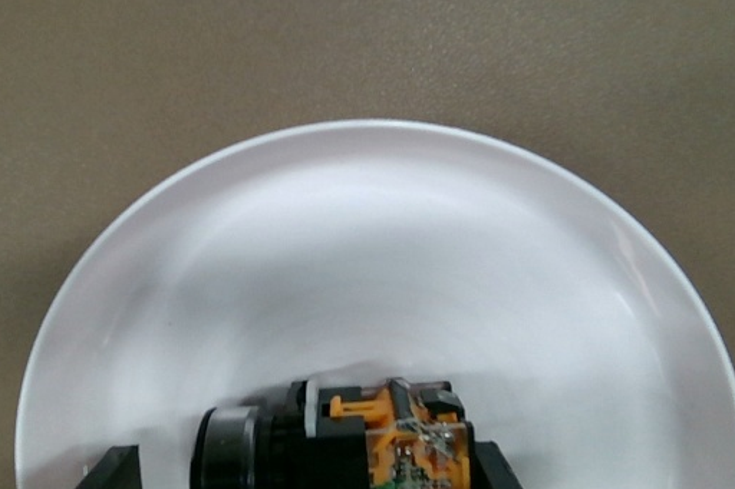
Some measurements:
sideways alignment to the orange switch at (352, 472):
Right by 0.5 in.
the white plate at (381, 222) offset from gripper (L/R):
Right by 0.8 in.
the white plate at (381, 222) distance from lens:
5.6 in.
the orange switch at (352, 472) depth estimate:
5.1 in.
